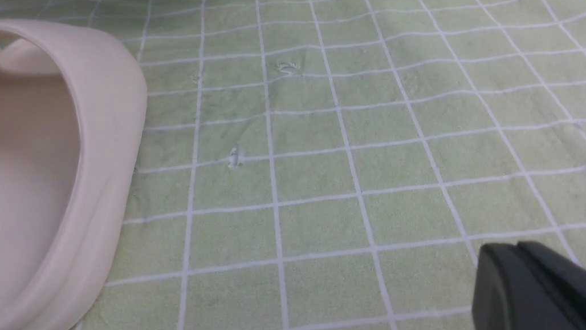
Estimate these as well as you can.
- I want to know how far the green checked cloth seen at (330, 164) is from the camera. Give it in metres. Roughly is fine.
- The depth is 0.32 metres.
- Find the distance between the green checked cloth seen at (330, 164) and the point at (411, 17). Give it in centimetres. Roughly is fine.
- Around 18 centimetres.
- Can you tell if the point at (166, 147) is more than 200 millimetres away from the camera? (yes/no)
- yes
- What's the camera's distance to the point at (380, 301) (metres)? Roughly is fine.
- The camera is 0.25 metres from the point at (380, 301).
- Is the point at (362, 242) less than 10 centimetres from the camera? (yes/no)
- no
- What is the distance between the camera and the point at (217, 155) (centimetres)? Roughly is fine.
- Somewhere near 33 centimetres.
